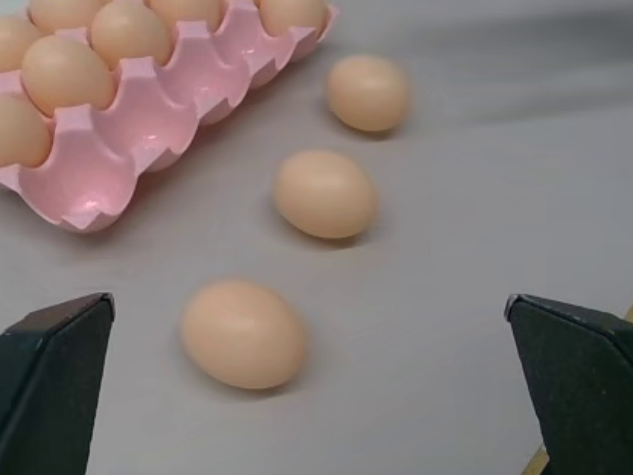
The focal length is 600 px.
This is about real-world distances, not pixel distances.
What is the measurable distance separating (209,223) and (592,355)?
20.8 cm

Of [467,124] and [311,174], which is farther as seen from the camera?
[467,124]

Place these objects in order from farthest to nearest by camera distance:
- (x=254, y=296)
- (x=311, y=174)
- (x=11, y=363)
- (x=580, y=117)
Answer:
(x=580, y=117)
(x=311, y=174)
(x=254, y=296)
(x=11, y=363)

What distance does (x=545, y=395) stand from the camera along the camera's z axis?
97 mm

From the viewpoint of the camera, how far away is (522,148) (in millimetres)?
339

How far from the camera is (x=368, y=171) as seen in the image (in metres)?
0.31

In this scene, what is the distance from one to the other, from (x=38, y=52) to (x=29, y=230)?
8.2cm

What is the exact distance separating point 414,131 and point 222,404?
192 mm

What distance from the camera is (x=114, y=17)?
0.29 meters

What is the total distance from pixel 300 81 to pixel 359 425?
215 mm

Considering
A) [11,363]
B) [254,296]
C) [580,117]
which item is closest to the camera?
[11,363]

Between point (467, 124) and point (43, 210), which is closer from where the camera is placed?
point (43, 210)

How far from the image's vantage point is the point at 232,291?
21.0 centimetres

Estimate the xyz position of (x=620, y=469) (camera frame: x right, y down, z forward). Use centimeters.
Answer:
(3.8, 2.9, 7.6)

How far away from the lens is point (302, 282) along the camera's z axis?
10.06 inches

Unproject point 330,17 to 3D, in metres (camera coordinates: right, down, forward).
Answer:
(0.008, -0.129, 0.364)

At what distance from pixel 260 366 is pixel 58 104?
0.16 metres

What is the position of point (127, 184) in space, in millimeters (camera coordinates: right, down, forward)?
(-82, -23, 255)

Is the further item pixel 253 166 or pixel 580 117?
pixel 580 117

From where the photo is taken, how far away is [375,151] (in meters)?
0.32

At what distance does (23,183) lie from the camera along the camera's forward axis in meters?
0.24

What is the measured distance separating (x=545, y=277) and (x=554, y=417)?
195 mm

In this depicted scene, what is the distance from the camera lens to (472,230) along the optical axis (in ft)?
0.95
